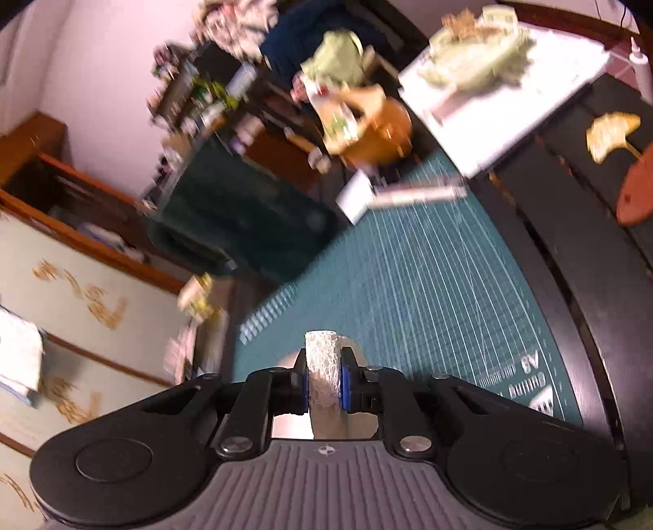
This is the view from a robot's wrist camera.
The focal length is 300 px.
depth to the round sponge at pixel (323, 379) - 10.9 centimeters
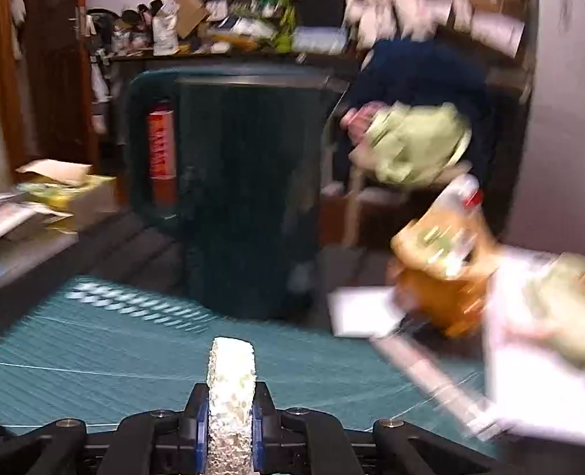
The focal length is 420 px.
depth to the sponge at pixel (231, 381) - 11.2 centimeters
